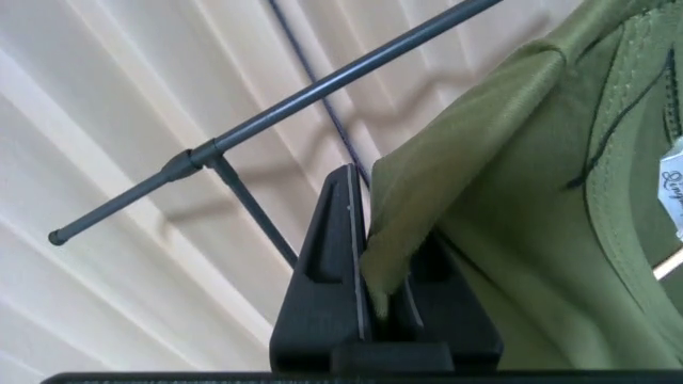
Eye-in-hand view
Query: dist the point at 75,321 to the point at 122,170? In cm, please. Round it. Just the number.
Result: 48
Query: Which is the more faraway one, the point at 75,321 or the point at 213,54?
Result: point at 75,321
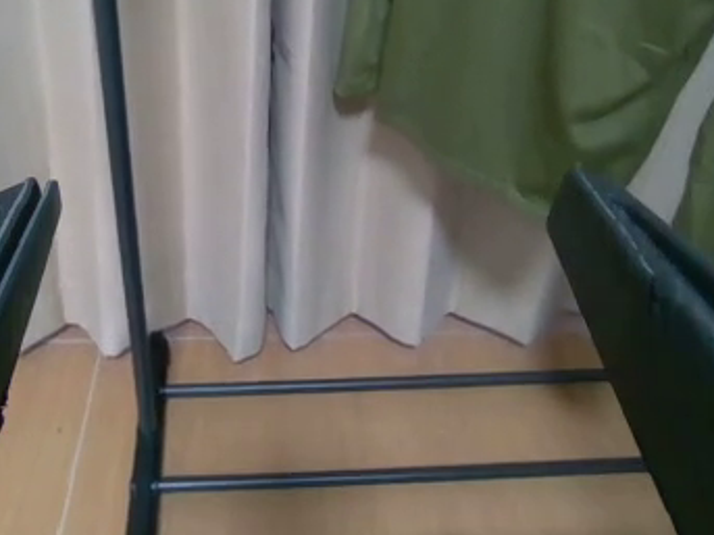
Query: dist the point at 313,188 to the point at 177,346? In cm, please. Round it. Just the number.
Result: 37
Query: Which is the more faraway one, the point at 690,423 or the point at 313,188?
Result: point at 313,188
